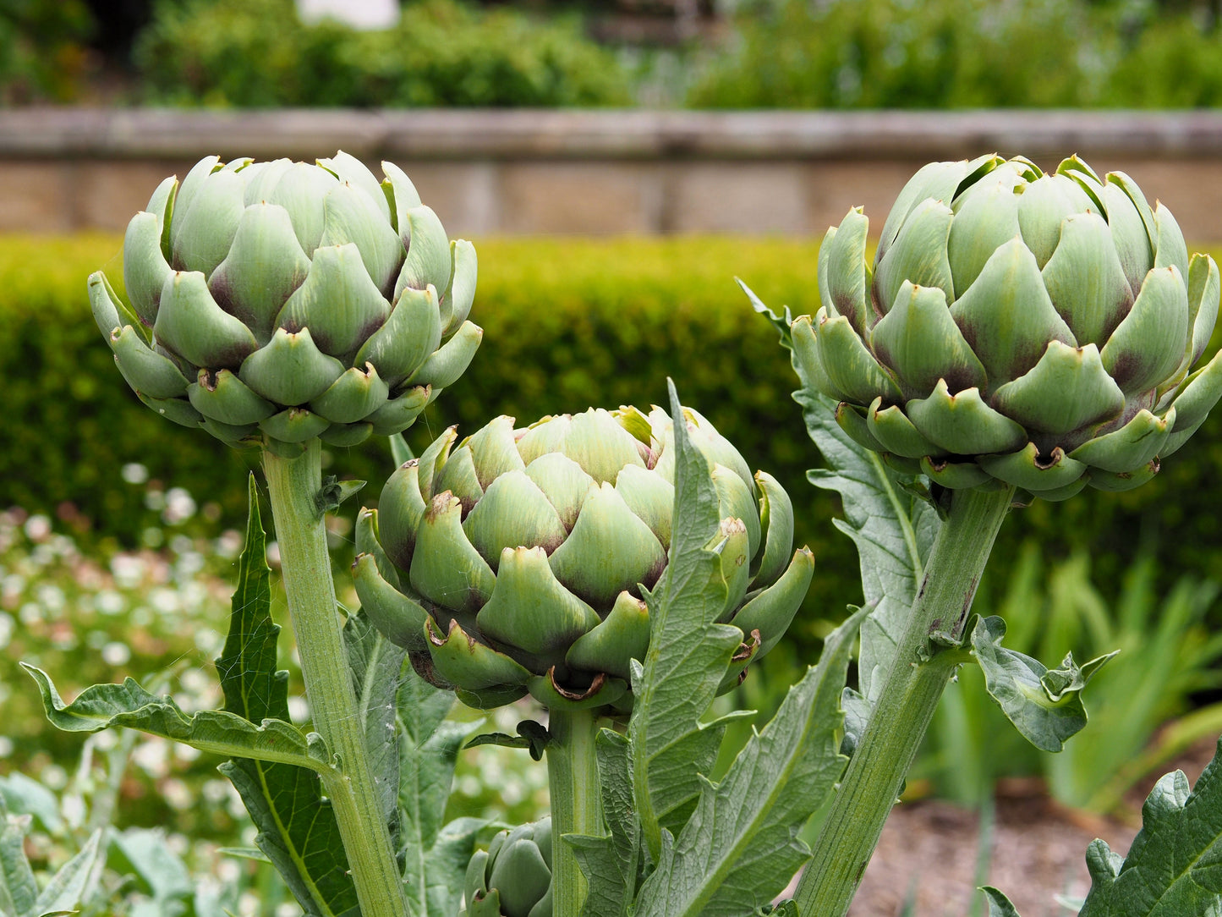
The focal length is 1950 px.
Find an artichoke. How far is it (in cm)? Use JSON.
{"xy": [562, 554], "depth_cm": 47.3}
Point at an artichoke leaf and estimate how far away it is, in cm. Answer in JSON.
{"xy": [1008, 315], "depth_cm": 46.4}
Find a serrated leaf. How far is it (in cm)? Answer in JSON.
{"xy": [680, 642], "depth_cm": 45.4}
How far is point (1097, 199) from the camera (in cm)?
48.4
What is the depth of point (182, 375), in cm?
48.4
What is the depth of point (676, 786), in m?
0.471
